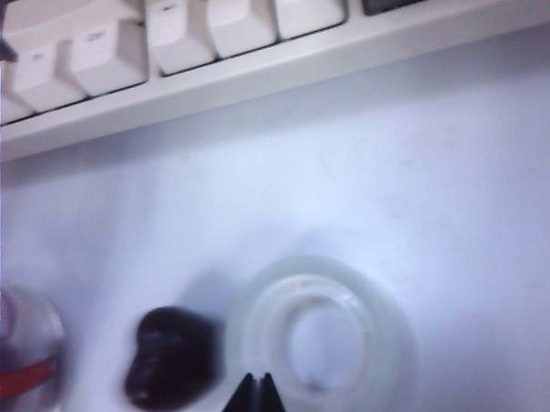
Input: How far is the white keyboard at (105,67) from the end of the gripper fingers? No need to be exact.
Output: Measured at the fingertips, my distance to the white keyboard at (105,67) is 10 centimeters.
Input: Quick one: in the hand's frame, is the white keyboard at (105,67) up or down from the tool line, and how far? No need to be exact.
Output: The up/down move of the end effector in its own frame that lines it up with the white keyboard at (105,67) is 5 centimeters up.
